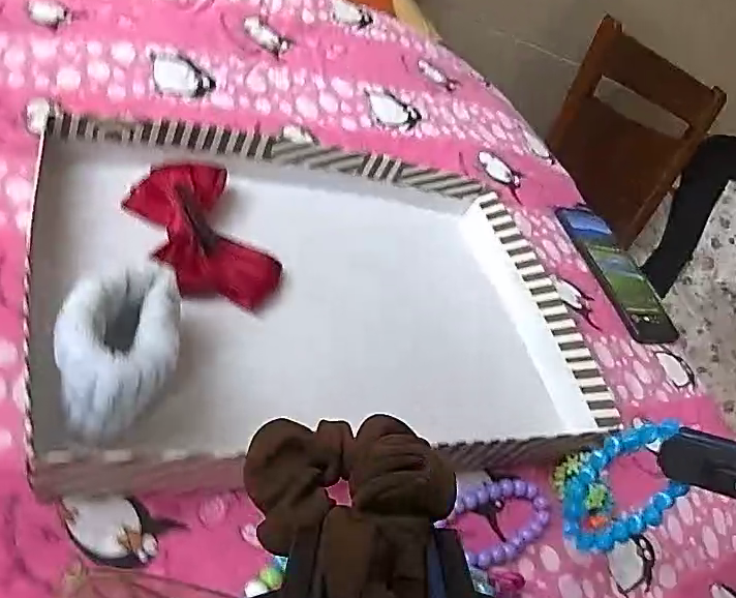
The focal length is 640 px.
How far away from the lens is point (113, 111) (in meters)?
0.413

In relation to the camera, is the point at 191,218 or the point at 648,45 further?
the point at 648,45

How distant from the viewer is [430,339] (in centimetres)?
40.0

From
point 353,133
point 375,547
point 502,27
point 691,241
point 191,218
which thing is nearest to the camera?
point 375,547

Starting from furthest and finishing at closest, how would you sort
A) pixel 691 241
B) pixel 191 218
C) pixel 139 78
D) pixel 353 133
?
pixel 691 241, pixel 353 133, pixel 139 78, pixel 191 218

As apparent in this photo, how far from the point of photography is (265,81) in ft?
1.674

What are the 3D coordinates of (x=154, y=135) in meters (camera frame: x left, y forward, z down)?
(0.132, 0.376, -0.106)

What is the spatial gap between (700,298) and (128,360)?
4.805 ft

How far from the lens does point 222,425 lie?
0.956 feet

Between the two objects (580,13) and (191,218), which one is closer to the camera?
(191,218)

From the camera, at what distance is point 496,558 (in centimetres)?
30.4

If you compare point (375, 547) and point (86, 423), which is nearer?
point (375, 547)

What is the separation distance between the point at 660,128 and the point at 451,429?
1166 millimetres

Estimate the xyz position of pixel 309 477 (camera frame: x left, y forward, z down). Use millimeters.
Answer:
(12, 124, 36)

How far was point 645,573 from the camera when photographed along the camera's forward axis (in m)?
0.349

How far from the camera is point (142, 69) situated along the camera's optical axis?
1.471ft

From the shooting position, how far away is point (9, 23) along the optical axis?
0.415m

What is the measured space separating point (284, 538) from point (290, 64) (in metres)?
0.494

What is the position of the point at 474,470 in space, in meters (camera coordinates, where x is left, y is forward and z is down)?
(-0.059, 0.337, 0.093)

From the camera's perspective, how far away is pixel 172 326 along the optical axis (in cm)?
26.2

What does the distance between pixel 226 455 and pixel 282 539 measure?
0.128 metres

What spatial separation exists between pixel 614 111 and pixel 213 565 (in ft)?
3.747

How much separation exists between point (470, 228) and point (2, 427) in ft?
1.234
